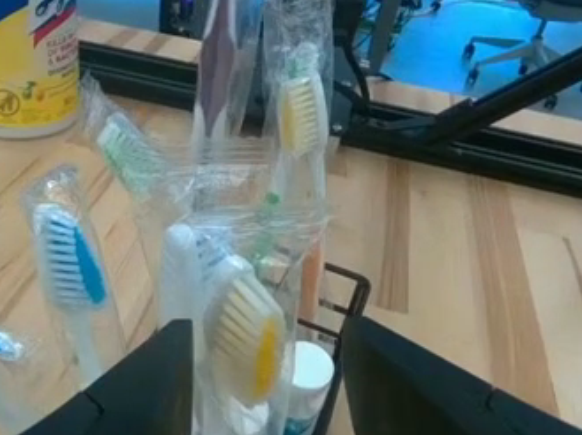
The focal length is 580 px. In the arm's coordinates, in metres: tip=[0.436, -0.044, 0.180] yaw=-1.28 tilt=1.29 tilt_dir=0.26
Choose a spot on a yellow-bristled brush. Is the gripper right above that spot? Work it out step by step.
Yellow-bristled brush: at (246, 333)
Where the gripper would land: (274, 331)
Gap right in the picture ≈ -0.005 m
Gap up in the picture ≈ 0.000 m
Picture right, in the arm's axes = (cos(yaw), sin(yaw)) = (cos(-1.28), sin(-1.28)) = (0.287, -0.958)
Picture up, in the arm's axes = (-sin(yaw), cos(yaw)) = (0.958, 0.287)
Move = gap right * picture right + gap up * picture up = -0.005 * (0.287, -0.958) + 0.000 * (0.958, 0.287) = (-0.001, 0.005) m
New position = tip + move = (0.436, -0.044) + (-0.001, 0.005) = (0.435, -0.039) m
Distance to move = sqrt((-0.001)^2 + 0.005^2) = 0.005 m
Lined up (within 0.02 m)? 0.005 < 0.02, so yes
